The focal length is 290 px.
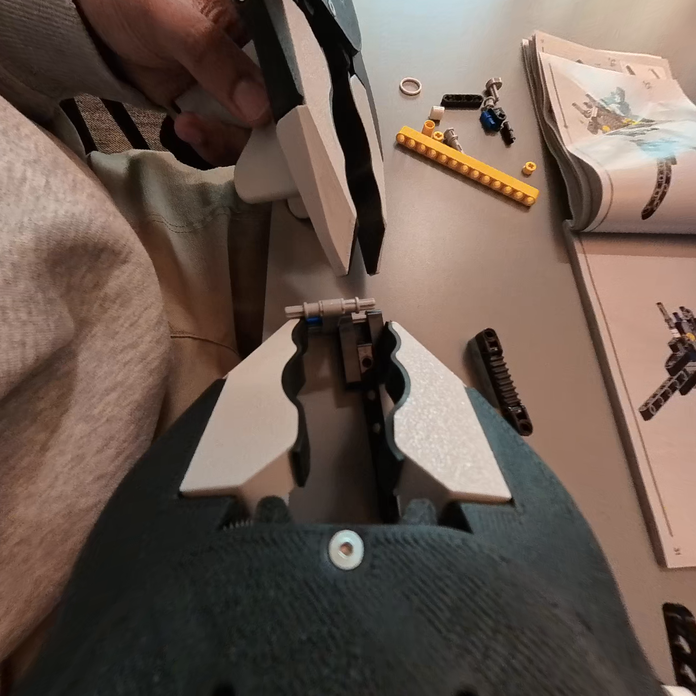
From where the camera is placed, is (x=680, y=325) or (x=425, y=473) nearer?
(x=425, y=473)

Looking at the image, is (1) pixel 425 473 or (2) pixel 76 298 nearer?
(1) pixel 425 473

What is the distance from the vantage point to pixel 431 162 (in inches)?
7.95

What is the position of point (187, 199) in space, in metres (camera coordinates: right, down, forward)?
(-0.121, -0.112, 0.219)

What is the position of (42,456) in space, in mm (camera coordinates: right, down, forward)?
(-120, 42, 115)

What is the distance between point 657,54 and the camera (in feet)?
0.835

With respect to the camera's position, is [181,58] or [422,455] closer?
[422,455]

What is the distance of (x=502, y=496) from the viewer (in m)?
0.062

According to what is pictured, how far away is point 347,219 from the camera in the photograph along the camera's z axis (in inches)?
5.00

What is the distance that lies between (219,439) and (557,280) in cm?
20.9

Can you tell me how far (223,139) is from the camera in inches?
6.58

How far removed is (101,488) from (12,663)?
3.21 inches

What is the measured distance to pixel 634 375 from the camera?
6.54 inches

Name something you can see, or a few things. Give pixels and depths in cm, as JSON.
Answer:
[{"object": "black toothed rack", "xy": [499, 380], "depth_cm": 14.8}, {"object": "open instruction booklet", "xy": [621, 143], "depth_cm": 19.2}, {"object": "small lego assembly", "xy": [357, 354], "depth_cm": 14.3}, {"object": "yellow studded beam", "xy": [467, 169], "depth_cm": 19.6}]

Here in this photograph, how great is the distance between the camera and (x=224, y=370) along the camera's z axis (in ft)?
0.603

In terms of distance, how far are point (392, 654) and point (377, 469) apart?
0.337 ft

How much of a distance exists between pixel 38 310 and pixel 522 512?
0.161m

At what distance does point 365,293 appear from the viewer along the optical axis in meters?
0.171
